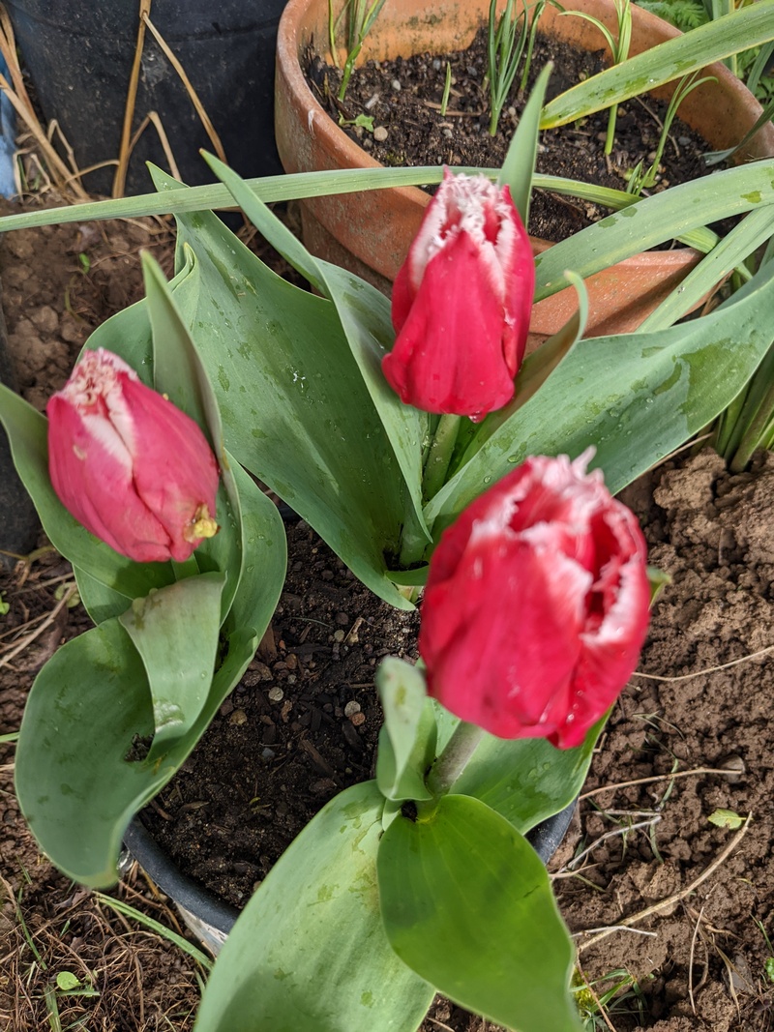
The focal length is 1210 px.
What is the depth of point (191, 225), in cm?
41.3
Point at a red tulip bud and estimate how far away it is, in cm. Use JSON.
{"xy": [537, 604], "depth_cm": 29.1}
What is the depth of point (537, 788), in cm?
40.3
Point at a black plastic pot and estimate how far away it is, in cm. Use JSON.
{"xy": [226, 914], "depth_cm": 44.7}
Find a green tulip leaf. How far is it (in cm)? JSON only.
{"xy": [293, 398], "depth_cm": 44.7}
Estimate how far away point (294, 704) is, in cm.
51.5
